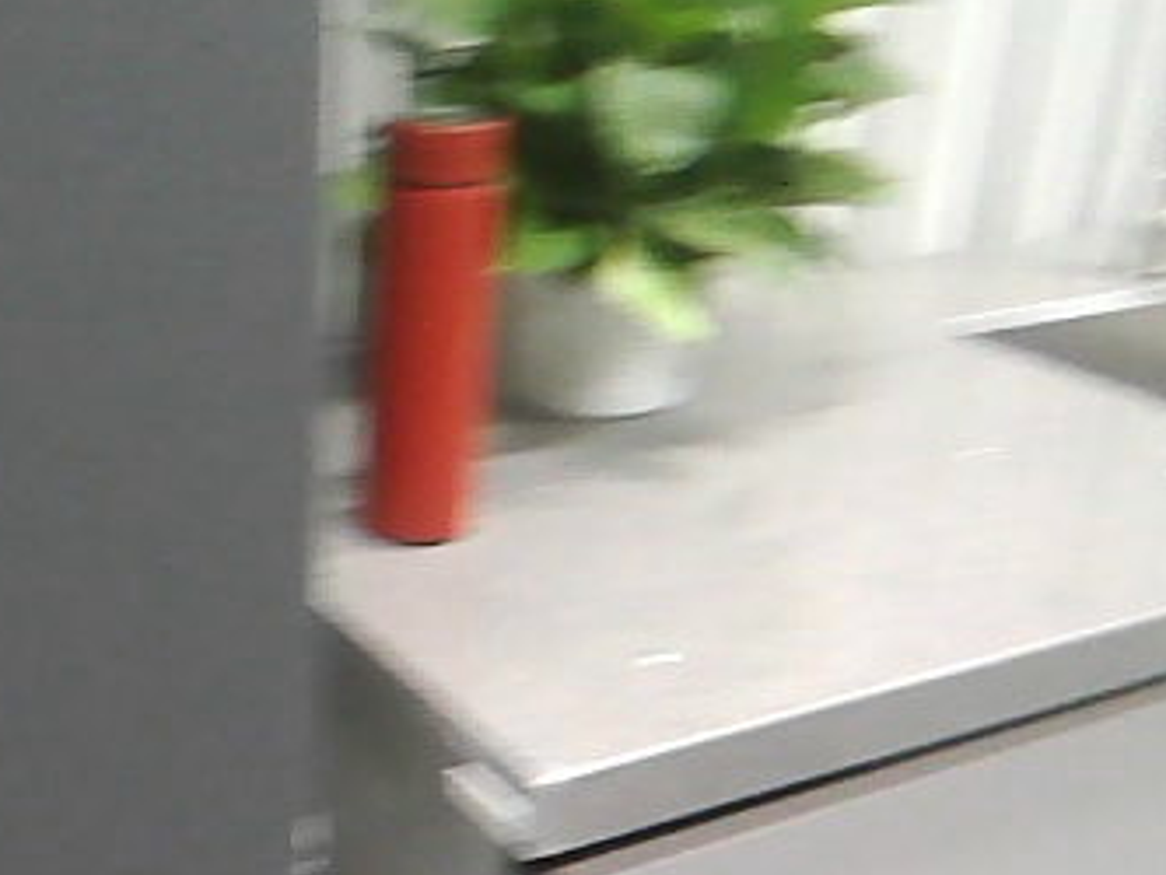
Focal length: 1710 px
**Question:** Poking the red bottle located at (435, 320) so it drifts away from the potted plant: left or right side, as the camera sees it?
(A) right
(B) left
**Answer:** (A)

**Question:** Between the potted plant and the red bottle located at (435, 320), which has the larger pixel column number, counting from the image's left edge: the potted plant or the red bottle located at (435, 320)?
(A) the potted plant
(B) the red bottle
**Answer:** (A)

**Question:** Suppose the picture is drawn on a screen starting at its top row. Which shows up first, the red bottle located at (435, 320) or the potted plant?
(A) the potted plant
(B) the red bottle
**Answer:** (A)

**Question:** Which of the potted plant or the red bottle located at (435, 320) would a wiper moving upward from the image's bottom border reach sooner?
(A) the red bottle
(B) the potted plant
**Answer:** (A)

